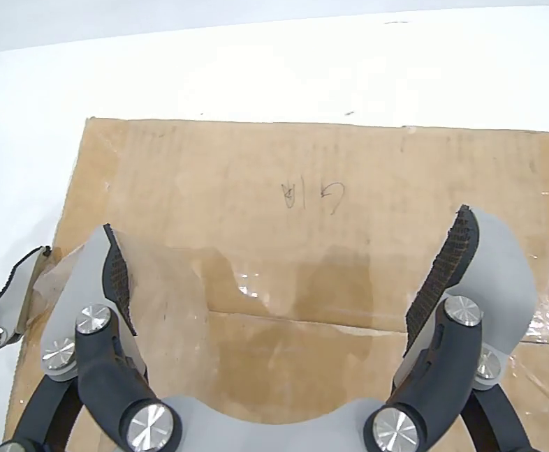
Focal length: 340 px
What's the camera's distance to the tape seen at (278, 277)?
approx. 19.4 centimeters

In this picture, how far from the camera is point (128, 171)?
approx. 21.6 centimeters

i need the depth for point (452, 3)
approx. 113.8 centimeters

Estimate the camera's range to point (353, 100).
approx. 38.3 centimeters

